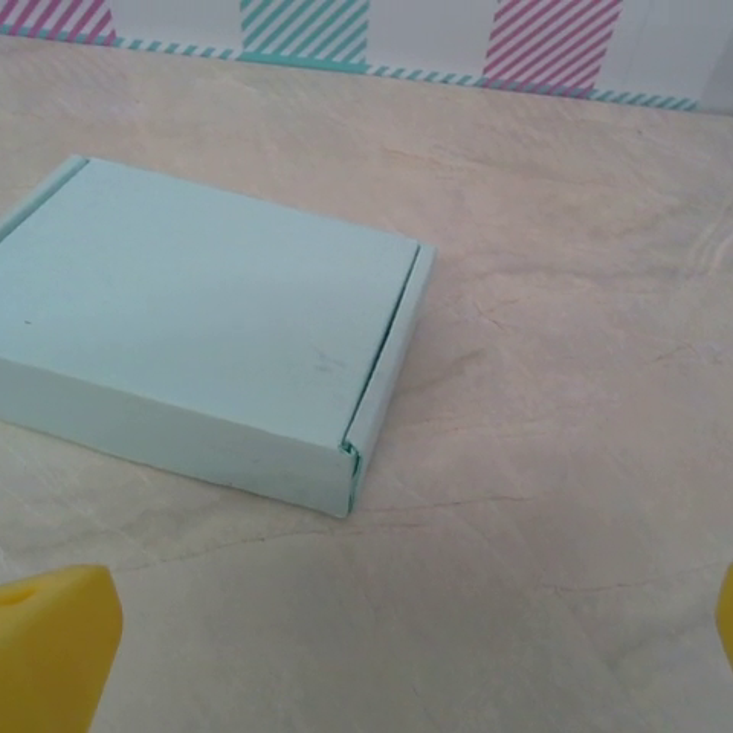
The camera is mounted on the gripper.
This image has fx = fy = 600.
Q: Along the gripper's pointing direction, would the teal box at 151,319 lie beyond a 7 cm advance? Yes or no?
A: yes
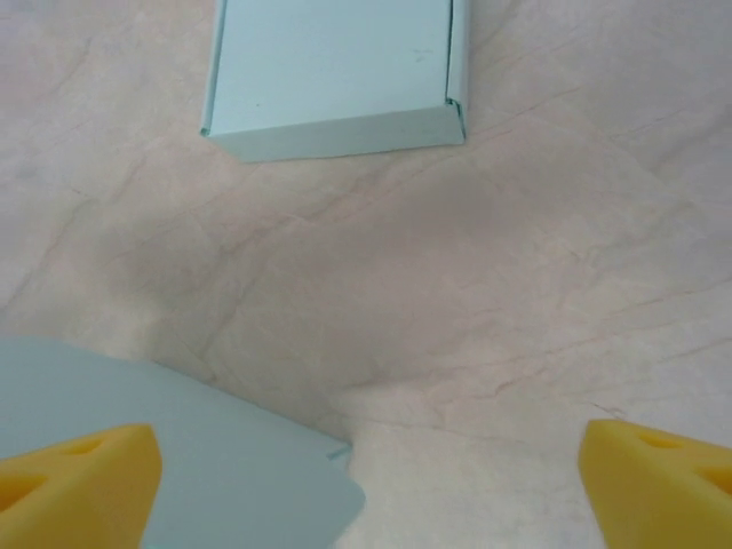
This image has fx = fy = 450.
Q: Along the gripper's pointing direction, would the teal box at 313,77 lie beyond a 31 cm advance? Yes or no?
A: no
